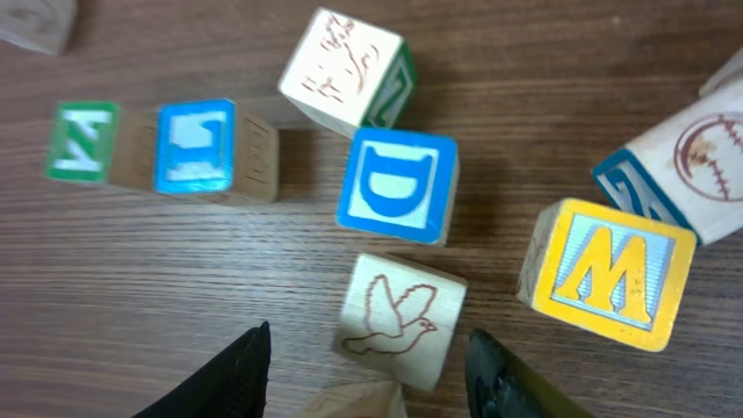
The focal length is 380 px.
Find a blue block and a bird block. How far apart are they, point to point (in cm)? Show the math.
Blue block: at (199, 146), depth ≈ 12.5 cm
Bird block: at (399, 314), depth ≈ 10.2 cm
Gap in the image plane ≈ 8.1 cm
Depth gap = 12.5 − 10.2 = 2.3 cm
Distance = √(gap in the image plane² + depth gap²) = √(8.1² + 2.3²) = 8.4 cm
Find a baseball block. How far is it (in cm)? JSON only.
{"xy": [697, 163], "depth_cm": 8.9}
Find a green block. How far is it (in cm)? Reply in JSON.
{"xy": [80, 141], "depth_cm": 13.9}
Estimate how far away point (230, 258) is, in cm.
15.2
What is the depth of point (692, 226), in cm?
8.9
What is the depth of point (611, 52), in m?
0.126
